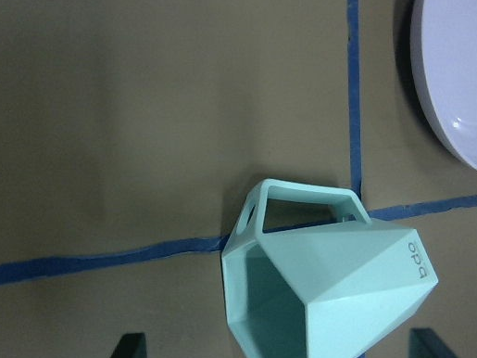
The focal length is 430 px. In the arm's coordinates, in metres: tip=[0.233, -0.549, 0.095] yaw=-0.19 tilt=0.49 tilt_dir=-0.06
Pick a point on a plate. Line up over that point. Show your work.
Plate: pixel (472, 35)
Spot straight below the gripper: (185, 280)
Offset right in the picture: about 0.243 m
Offset up in the picture: about 0.163 m
Picture right, in the arm's axes = (cos(yaw), sin(yaw)) = (cos(-0.19), sin(-0.19)) = (0.982, -0.189)
Picture up, in the arm's axes = (-sin(yaw), cos(yaw)) = (0.189, 0.982)
Move = offset right * picture right + offset up * picture up = 0.243 * (0.982, -0.189) + 0.163 * (0.189, 0.982) = (0.269, 0.114) m
New position = tip + move = (0.233, -0.549) + (0.269, 0.114) = (0.502, -0.435) m
Length of the move = sqrt(0.269^2 + 0.114^2) = 0.292 m
Lined up before moving (within 0.02 m)? 0.292 >= 0.02, so no
